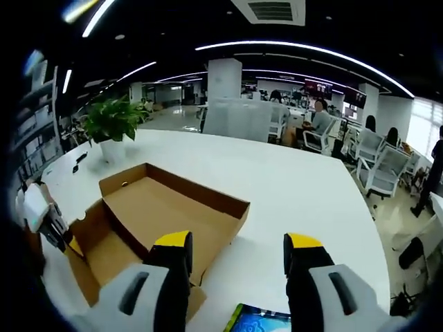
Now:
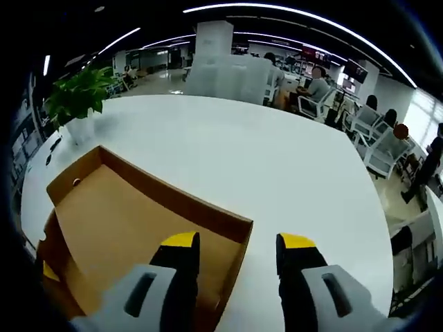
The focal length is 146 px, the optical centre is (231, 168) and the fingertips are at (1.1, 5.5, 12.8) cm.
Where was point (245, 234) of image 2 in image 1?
[243, 212]
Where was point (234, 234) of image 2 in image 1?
[236, 212]
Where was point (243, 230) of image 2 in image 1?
[242, 209]
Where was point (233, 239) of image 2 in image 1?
[234, 216]
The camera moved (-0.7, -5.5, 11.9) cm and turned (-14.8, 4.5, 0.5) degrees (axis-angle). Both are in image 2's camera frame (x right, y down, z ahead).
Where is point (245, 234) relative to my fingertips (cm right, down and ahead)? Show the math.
Same point in image 1: (243, 212)
Lens distortion: small
Corrected for the turn = (243, 212) rotated by (14.8, -4.5, -0.5) degrees = (231, 173)
Parallax in y = 173 - 234 = -61 px
Pixels from centre = 173 - 168 = 5 px
Depth = (focal length · move down - pixels from centre · move ahead) / parallax = (146 · (-5.5) - 5 · 11.9) / (-61) = (-803 - 59.5) / (-61) = -862.5 / (-61) = 14.1 cm
Right of the camera ≈ 1.4 cm
Down from the camera ≈ 6.8 cm
Offset = (right, down, depth) - fingertips = (1.4, 6.8, 14.1) - (1.1, 5.5, 12.8) = (0.3, 1.3, 1.3) cm
Would the fingertips close on that exact spot? maybe
